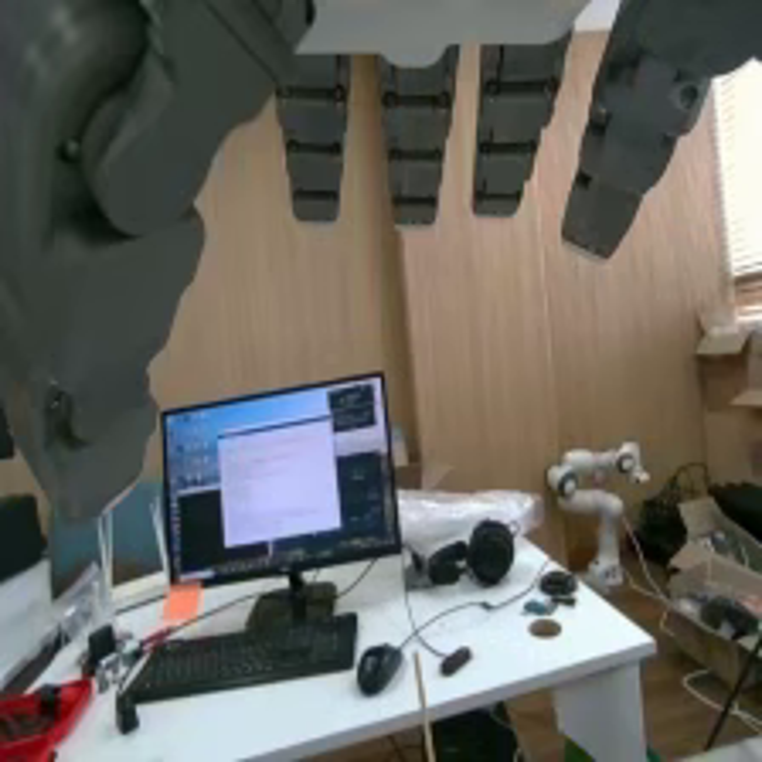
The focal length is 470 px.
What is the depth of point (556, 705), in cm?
82.5
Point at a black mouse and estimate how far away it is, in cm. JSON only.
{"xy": [375, 668], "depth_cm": 79.3}
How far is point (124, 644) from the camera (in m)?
1.052
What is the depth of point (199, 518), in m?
1.081
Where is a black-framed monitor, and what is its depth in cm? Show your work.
Location: (290, 481)
Edge pixels: (163, 506), (394, 484)
Size in pixels = √((394 - 163)² + (506 - 484)²) = 232 px
True size ≈ 54.0 cm
Depth = focal length · true size / size in pixels = 470 · 54.0 / 232 = 109.4 cm
